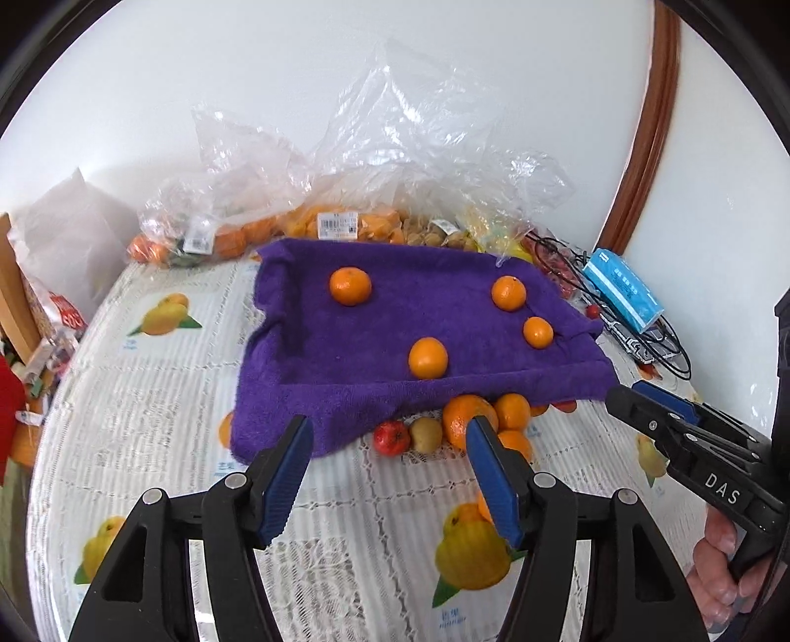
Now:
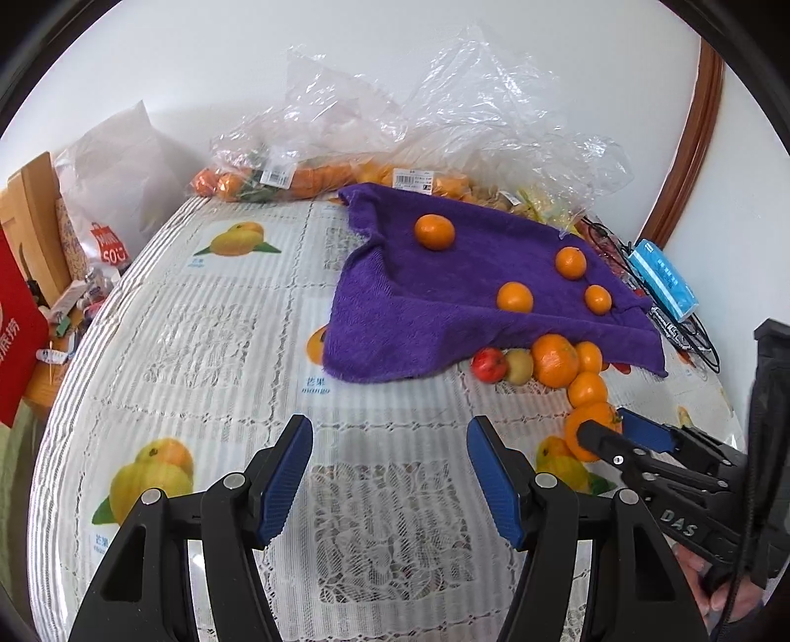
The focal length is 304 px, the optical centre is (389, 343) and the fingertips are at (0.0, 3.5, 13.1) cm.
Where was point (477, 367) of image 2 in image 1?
[377, 443]
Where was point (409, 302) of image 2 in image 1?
[296, 390]
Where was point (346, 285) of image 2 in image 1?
[246, 370]
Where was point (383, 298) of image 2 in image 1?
[272, 388]
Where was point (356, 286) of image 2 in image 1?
[253, 372]
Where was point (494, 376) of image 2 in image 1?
[395, 451]
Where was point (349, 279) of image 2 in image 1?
[249, 363]
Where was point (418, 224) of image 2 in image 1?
[333, 280]
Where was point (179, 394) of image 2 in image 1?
[122, 478]
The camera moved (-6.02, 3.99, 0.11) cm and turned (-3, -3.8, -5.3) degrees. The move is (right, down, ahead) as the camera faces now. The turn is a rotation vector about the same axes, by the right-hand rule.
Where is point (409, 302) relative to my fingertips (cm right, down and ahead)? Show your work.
Same point in image 1: (296, 390)
Lens distortion: small
With the camera's turn undone = (296, 390) rotated by (3, 3.8, 5.3) degrees = (315, 365)
Disparity in x = 315 - 409 = -94 px
Pixels from centre = 315 - 389 = -74 px
Depth = (focal length · move right - pixels from centre · move ahead) / disparity = (304 · (-6.02) - (-74) · 0.11) / (-94) = (-1830.08 - (-8.14)) / (-94) = -1821.94 / (-94) = 19.4 cm
Right of the camera = (x - centre x) · depth / focal length = (409 - 389) · 19.4 / 304 = 1.3 cm
Down from the camera = (y - centre y) · depth / focal length = (302 - 343) · 19.4 / 304 = -2.6 cm
Offset = (right, down, depth) - fingertips = (1.3, -2.6, 19.4) - (0.0, 3.5, 13.1) = (1.3, -6.1, 6.3) cm
Between the fingers? no
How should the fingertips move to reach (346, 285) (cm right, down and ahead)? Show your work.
Same point in image 1: (246, 370)
Lens distortion: too large to triangulate
Depth by eye ≈ 20.5 cm
Right of the camera = (x - centre x) · depth / focal length = (346 - 389) · 20.5 / 304 = -2.9 cm
Down from the camera = (y - centre y) · depth / focal length = (285 - 343) · 20.5 / 304 = -3.9 cm
Offset = (right, down, depth) - fingertips = (-2.9, -3.9, 20.5) - (0.0, 3.5, 13.1) = (-2.9, -7.4, 7.4) cm
Between the fingers? no
